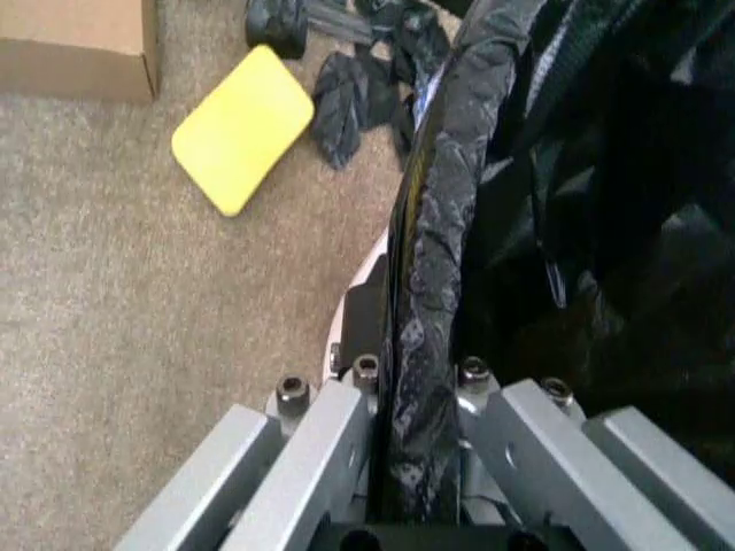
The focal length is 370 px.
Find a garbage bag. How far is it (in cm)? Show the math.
Position in the image: (277, 23)
Endpoints: (246, 29), (306, 29)
Span in pixels = 306 - 246 = 60 px
Physical span ≈ 5.7 cm
Distance from the camera = focal length · physical span / span in pixels = 370 · 5.7 / 60 = 35.1 cm
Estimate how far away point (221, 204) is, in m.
0.309
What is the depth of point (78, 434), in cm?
26.2
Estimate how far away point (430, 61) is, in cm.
42.3
